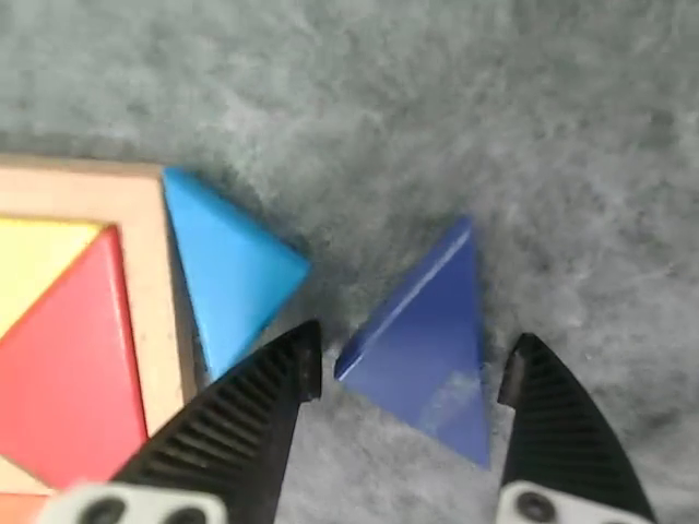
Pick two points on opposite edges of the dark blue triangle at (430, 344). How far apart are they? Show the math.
Actual size ~ 3.2 cm
Edges: (344, 351), (481, 341)
Apparent size = sqrt((481 - 344)**2 + (351 - 341)**2) = 137 px
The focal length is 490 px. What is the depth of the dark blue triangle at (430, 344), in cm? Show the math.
Distance from the camera = focal length * actual size / apparent size = 490 * 3.2 / 137 = 11.4 cm
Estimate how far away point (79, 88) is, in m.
0.102
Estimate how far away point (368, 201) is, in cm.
10.7
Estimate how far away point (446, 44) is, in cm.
9.4
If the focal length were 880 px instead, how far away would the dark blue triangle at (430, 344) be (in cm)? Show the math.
Distance from the camera = focal length * actual size / apparent size = 880 * 3.2 / 137 = 20.6 cm
